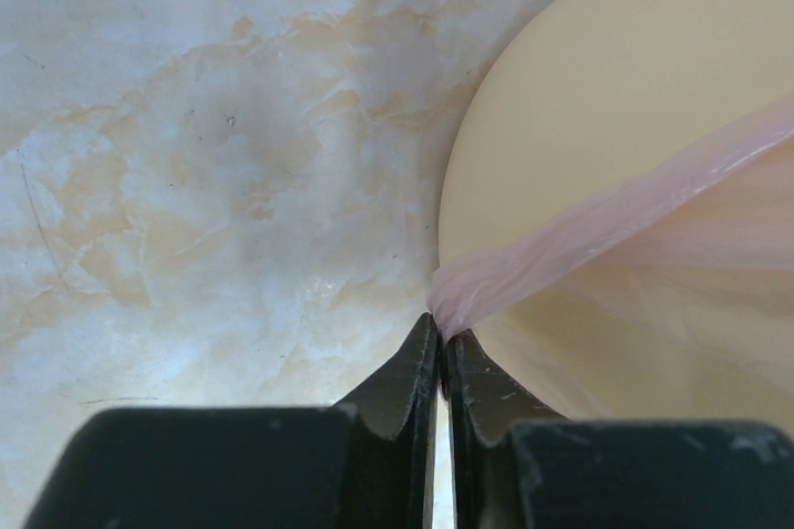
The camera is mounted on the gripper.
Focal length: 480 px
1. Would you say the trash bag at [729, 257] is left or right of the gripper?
right
